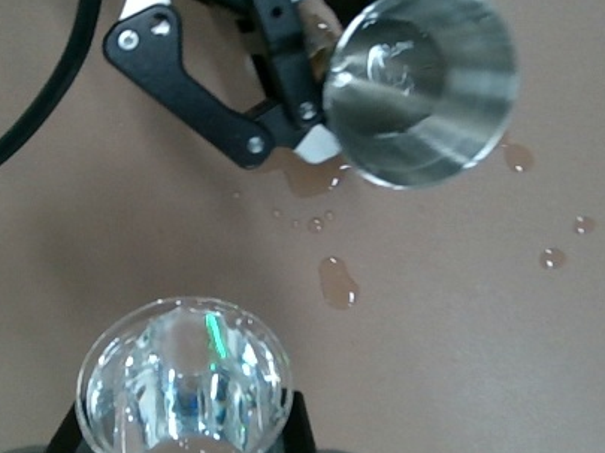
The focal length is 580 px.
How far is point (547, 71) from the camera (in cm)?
26.7
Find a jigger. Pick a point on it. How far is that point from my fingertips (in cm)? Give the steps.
Where the fingertips would meet: at (194, 422), depth ≈ 16.4 cm
Jigger: at (423, 82), depth ≈ 16.4 cm
Forward = object depth − fingertip depth = 16.4 − 16.4 = 0.0 cm
Right of the fingertips ≈ 6.5 cm
Down from the fingertips ≈ -9.6 cm
Total distance = √(forward² + right² + down²) = √(0.0² + 6.5² + (-9.6)²) = 11.6 cm
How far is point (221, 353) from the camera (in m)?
0.15
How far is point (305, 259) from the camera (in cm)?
30.3
